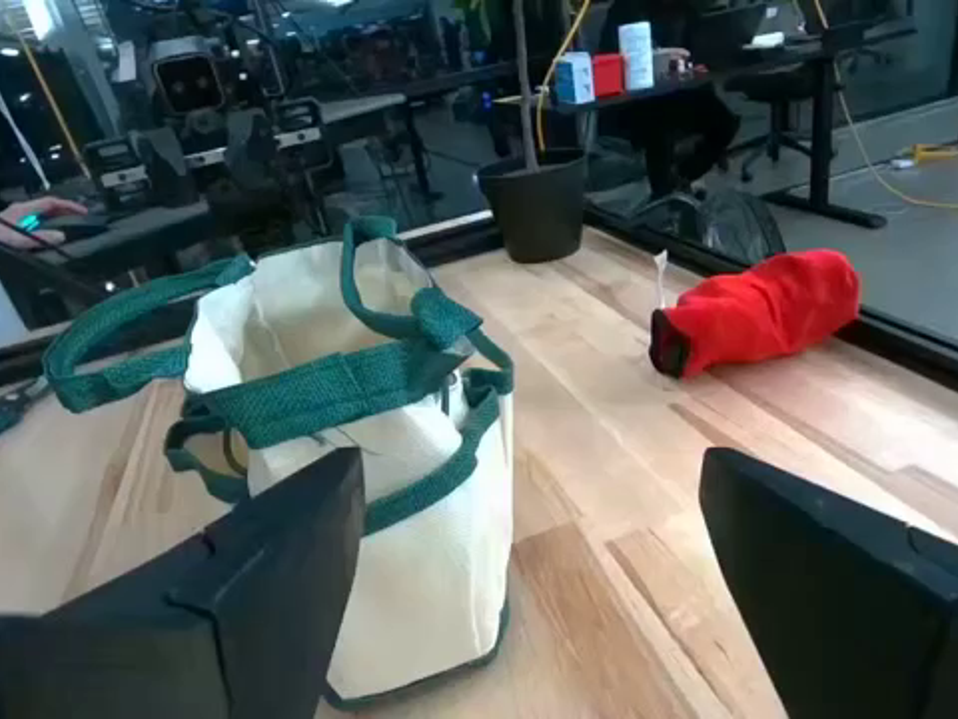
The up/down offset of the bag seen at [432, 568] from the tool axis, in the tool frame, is 86 mm down.
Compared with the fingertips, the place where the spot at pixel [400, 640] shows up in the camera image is lower.
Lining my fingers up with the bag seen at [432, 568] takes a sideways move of 28 mm to the left.
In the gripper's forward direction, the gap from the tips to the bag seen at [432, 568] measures 82 mm.
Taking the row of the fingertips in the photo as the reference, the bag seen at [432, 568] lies below it.
